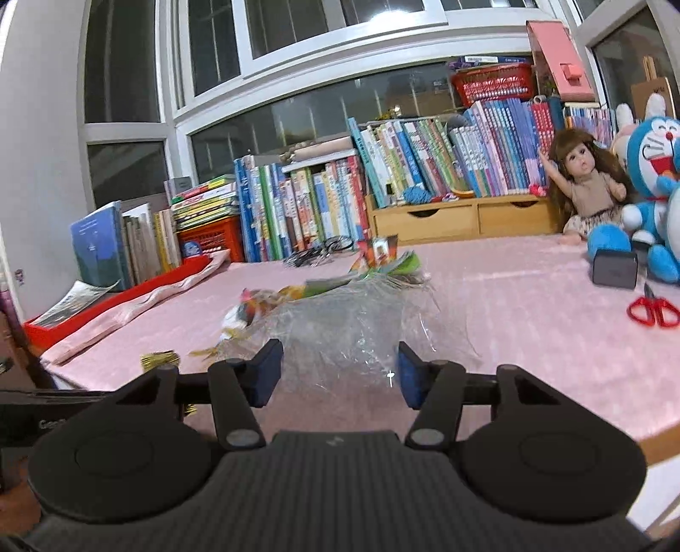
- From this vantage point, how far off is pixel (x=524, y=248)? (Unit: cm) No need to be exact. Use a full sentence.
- Pixel (x=524, y=248) appears at a camera distance of 52 centimeters.
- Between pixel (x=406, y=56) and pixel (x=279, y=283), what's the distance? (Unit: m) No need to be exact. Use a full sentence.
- Pixel (x=406, y=56) and pixel (x=279, y=283) sit about 0.73 meters from each other.
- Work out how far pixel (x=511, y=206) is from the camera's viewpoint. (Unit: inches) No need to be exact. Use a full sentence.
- The estimated depth of pixel (x=511, y=206) from the camera is 25 inches.
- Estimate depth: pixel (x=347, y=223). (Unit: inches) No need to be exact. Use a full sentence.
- From where the picture was taken, pixel (x=347, y=223) is about 32 inches away.
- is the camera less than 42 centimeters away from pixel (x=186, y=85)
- no
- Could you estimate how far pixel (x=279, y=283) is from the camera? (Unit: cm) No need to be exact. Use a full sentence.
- The z-distance from the camera to pixel (x=279, y=283) is 60 centimeters.
